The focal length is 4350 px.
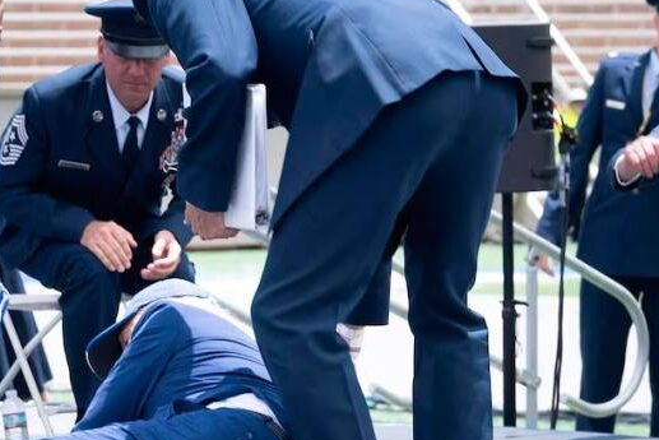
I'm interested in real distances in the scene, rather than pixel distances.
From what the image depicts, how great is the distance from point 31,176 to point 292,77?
4.53m

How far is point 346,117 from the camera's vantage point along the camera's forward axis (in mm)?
8684

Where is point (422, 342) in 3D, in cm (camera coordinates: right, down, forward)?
(19, 26, 912)

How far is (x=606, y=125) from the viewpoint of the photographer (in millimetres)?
16450

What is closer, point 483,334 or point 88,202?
point 483,334

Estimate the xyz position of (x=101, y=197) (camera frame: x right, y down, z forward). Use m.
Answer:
(-0.71, -0.07, 13.53)

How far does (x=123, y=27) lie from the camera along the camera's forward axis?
1309cm

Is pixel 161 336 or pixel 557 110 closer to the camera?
pixel 161 336

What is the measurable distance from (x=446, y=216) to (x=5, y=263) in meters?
5.07

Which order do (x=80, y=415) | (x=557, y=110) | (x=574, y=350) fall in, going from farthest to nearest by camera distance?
1. (x=574, y=350)
2. (x=557, y=110)
3. (x=80, y=415)

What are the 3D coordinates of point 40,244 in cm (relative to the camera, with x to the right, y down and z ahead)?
(-89, 7, 1341)

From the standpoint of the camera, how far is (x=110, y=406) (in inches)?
374

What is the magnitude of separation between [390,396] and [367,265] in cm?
922

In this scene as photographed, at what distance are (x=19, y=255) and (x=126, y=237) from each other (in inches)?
21.8

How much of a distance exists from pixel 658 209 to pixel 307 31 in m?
7.18

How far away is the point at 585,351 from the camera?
1679 cm

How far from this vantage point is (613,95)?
16.4 m

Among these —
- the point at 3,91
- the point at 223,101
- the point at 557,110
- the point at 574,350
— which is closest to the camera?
the point at 223,101

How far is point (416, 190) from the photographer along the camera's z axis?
29.5ft

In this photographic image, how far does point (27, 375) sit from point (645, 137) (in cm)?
217

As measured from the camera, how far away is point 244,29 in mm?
8868

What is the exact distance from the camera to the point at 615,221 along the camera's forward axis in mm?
16256

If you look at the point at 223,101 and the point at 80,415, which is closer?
the point at 223,101
